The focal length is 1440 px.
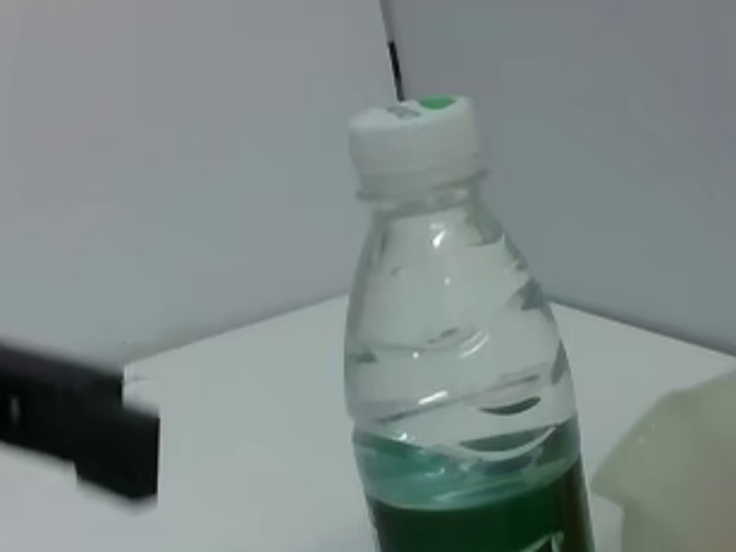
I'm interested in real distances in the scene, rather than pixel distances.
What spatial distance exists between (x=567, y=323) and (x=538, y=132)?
0.10m

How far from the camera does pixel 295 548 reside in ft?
1.82

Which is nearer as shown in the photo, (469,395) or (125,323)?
(469,395)

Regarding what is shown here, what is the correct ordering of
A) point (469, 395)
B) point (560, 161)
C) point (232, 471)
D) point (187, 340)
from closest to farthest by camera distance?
point (469, 395) < point (232, 471) < point (560, 161) < point (187, 340)

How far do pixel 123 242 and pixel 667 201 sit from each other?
32.2 centimetres

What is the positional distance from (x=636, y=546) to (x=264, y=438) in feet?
1.01

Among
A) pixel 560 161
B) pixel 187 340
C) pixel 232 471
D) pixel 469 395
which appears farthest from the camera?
pixel 187 340

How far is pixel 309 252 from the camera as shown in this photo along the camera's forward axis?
0.89 metres

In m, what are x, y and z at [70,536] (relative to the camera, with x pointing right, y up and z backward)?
(-0.125, -0.110, -0.606)

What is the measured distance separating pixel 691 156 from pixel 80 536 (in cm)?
31.8

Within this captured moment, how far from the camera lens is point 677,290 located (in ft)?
2.29

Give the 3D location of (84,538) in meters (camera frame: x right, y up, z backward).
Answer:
(-0.118, -0.110, -0.601)

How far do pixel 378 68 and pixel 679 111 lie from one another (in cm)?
26.9

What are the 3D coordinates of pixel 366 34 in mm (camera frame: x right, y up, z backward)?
(0, 144, -879)

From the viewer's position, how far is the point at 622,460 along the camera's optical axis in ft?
1.44

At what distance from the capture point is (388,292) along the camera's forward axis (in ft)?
1.20

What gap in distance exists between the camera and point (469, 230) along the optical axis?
0.37 metres

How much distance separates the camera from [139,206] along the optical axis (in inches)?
33.07

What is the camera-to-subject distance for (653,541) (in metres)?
0.40

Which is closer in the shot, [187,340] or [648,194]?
[648,194]

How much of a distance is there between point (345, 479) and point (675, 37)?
0.24m

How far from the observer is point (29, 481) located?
2.225ft

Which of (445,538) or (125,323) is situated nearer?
(445,538)
